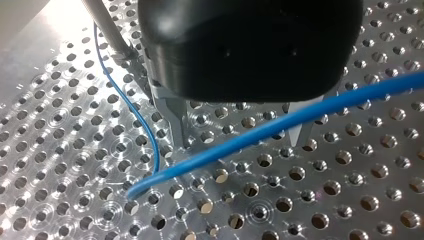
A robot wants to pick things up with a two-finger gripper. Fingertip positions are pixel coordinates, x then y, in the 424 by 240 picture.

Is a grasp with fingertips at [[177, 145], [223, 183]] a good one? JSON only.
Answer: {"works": false, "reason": "finger_hits_object"}

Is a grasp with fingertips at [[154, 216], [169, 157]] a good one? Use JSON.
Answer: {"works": true}

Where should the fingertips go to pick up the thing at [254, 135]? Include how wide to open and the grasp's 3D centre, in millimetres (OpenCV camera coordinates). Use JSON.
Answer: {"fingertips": [[194, 198], [200, 141]], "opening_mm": 31, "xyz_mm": [-9, 20, 155]}

